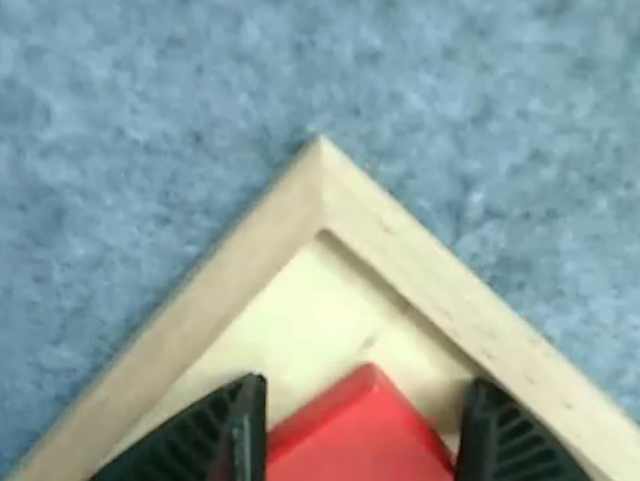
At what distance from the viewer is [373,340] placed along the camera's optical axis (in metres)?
0.117

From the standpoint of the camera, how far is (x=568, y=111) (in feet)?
0.349

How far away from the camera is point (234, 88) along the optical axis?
0.344ft

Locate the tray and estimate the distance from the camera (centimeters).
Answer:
(186, 328), 10.8 centimeters

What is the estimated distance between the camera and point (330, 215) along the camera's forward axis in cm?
10.2

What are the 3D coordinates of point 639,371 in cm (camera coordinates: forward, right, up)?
(12.0, 5.5, -2.3)

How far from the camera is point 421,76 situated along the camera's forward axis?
0.104 metres

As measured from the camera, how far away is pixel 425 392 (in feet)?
0.387

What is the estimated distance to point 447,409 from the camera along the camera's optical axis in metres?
0.118

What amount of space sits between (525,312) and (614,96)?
37 mm

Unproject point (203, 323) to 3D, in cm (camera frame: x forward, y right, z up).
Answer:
(10.7, -1.8, -1.3)

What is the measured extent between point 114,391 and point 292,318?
3.2 centimetres

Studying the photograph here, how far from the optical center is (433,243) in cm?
10.5

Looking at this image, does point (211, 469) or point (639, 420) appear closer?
point (211, 469)

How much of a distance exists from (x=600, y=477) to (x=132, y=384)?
8.4cm

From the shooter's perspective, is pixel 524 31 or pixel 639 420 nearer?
pixel 524 31
